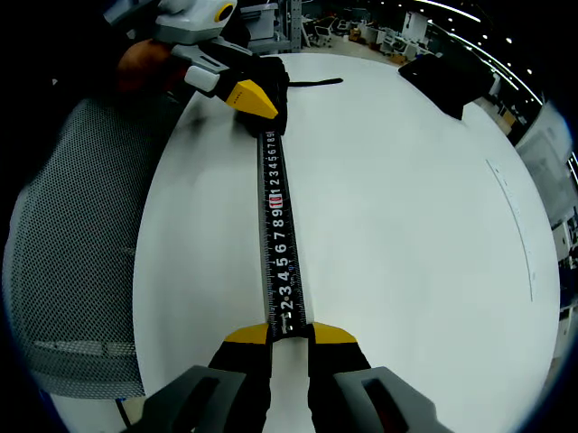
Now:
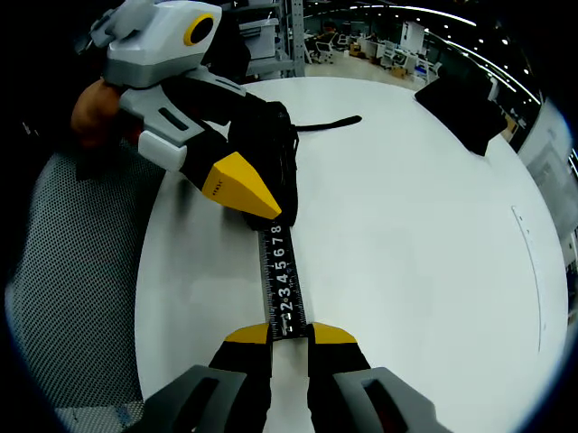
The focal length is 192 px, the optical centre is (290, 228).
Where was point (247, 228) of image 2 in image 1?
[247, 140]
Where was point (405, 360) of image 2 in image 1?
[383, 236]
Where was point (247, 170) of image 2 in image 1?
[257, 88]
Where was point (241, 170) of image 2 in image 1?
[254, 87]
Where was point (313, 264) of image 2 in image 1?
[298, 158]
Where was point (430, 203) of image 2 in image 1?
[396, 133]
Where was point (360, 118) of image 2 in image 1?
[342, 80]
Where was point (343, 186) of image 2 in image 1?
[323, 117]
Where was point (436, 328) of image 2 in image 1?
[409, 216]
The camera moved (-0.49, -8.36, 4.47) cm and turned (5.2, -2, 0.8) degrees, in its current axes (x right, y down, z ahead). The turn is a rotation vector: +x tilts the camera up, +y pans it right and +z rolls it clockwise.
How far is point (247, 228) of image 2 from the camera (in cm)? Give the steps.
Same point in image 1: (247, 140)
Lens distortion: too large to triangulate
Estimated depth ≈ 16.9 cm
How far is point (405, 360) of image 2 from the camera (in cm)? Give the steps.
Same point in image 1: (383, 236)
Lens distortion: too large to triangulate
Estimated depth ≈ 10.3 cm
